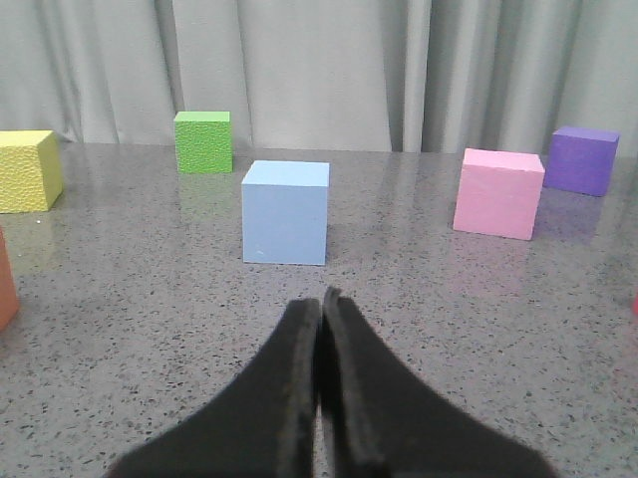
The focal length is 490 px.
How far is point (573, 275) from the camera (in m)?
0.353
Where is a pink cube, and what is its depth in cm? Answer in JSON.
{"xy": [501, 183], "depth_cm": 39.9}
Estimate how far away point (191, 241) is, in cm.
39.0
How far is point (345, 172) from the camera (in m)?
0.588
